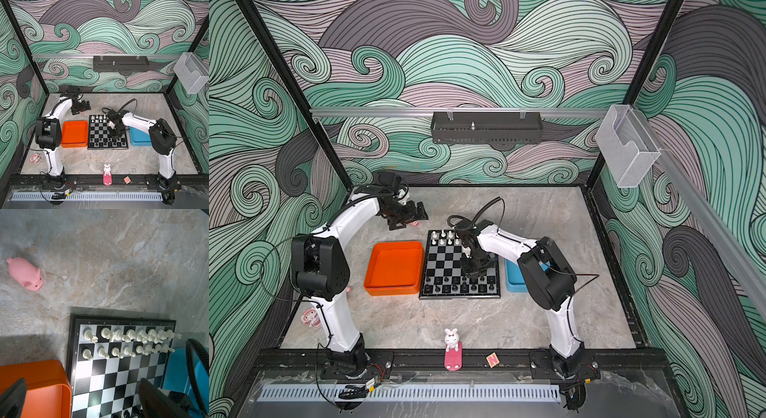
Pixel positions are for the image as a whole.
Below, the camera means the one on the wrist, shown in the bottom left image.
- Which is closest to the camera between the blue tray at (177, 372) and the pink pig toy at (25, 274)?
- The pink pig toy is nearer the lens.
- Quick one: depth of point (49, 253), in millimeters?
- About 172 mm.
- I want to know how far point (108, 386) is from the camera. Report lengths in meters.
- Close to 0.252 m.
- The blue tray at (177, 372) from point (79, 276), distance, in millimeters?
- About 351 mm, straight-line.
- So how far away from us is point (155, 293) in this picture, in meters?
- That's 0.312 m.
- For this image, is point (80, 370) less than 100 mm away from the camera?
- no
